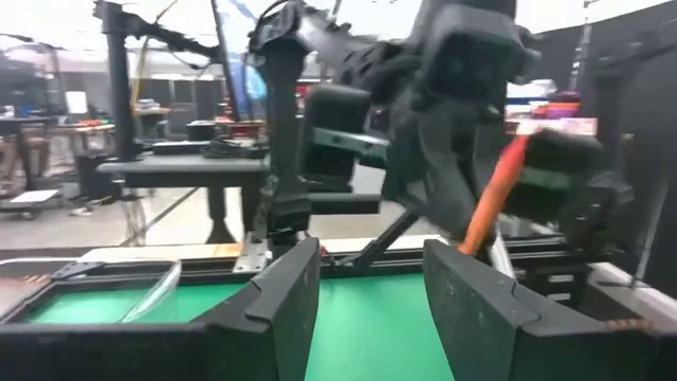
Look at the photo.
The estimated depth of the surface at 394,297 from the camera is 54.9 centimetres.
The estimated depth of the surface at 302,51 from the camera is 46.9 centimetres.
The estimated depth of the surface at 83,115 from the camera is 429.6 centimetres.
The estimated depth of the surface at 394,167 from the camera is 20.4 centimetres.
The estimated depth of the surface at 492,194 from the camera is 15.2 centimetres.
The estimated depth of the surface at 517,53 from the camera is 19.8 centimetres.
